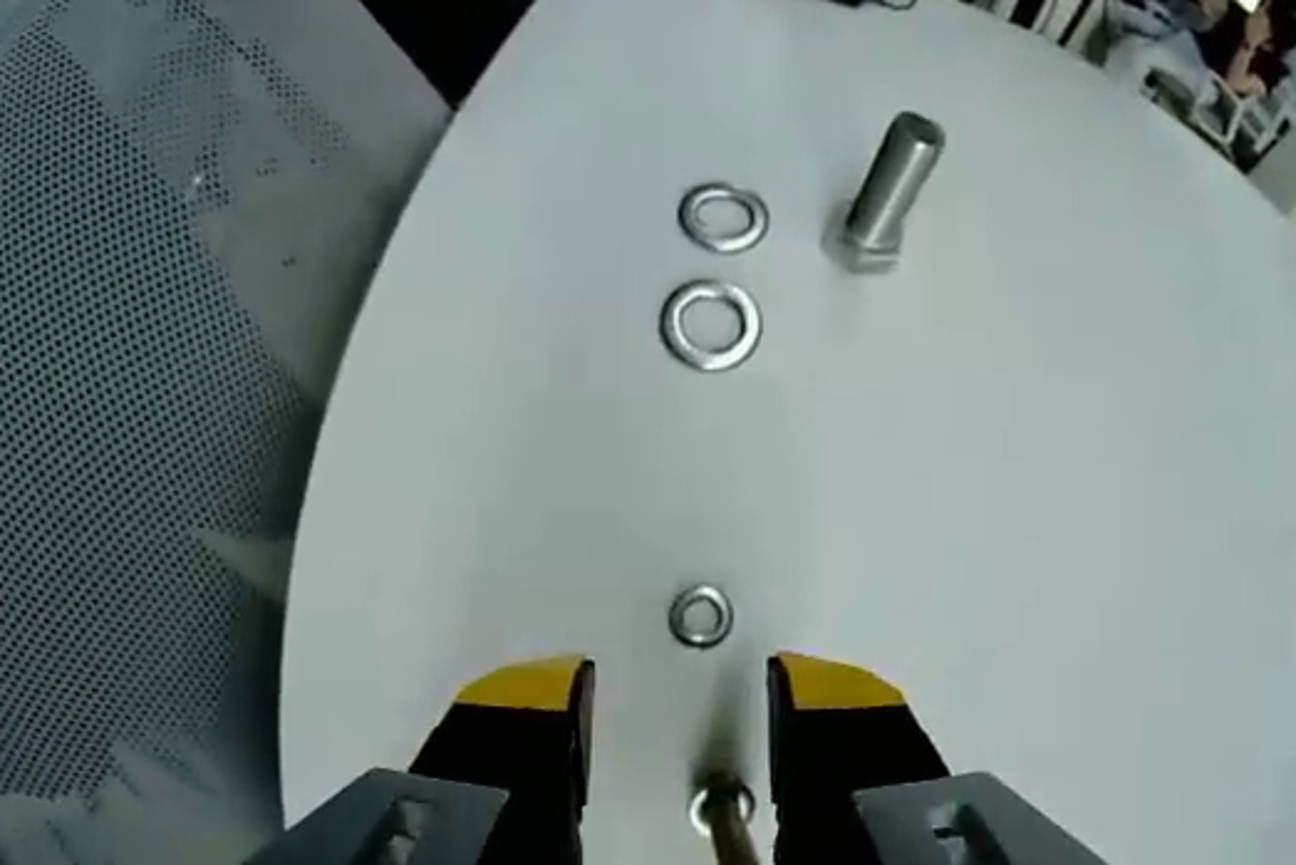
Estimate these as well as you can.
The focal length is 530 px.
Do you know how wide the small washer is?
2.0 cm.
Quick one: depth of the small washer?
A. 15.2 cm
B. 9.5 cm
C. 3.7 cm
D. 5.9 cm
A. 15.2 cm
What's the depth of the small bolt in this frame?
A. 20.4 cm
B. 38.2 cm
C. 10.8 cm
C. 10.8 cm
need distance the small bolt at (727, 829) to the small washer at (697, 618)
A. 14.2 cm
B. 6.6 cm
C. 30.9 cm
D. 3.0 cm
B. 6.6 cm
